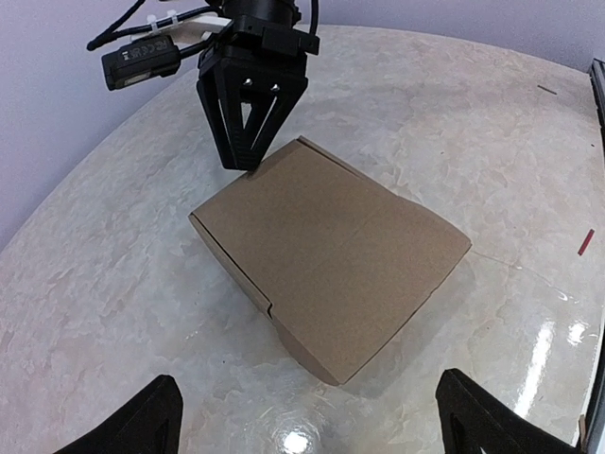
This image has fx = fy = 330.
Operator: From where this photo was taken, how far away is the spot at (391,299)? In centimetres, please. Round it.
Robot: 17 centimeters
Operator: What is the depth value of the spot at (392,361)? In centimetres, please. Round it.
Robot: 21 centimeters
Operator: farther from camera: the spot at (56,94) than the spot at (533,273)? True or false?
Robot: True
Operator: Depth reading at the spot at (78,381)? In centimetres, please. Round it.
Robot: 24 centimeters
